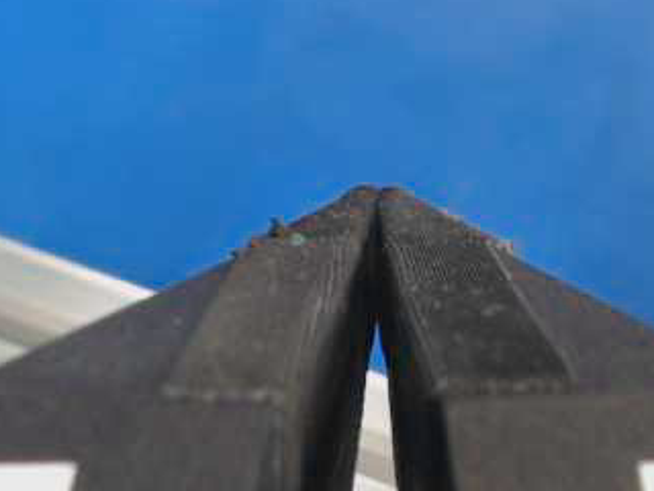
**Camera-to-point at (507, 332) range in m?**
0.093 metres

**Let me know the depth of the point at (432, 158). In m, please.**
0.290 metres

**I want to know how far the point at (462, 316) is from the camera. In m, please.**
0.098 metres

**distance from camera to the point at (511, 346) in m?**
0.089 metres

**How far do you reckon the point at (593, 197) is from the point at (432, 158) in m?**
0.037 metres

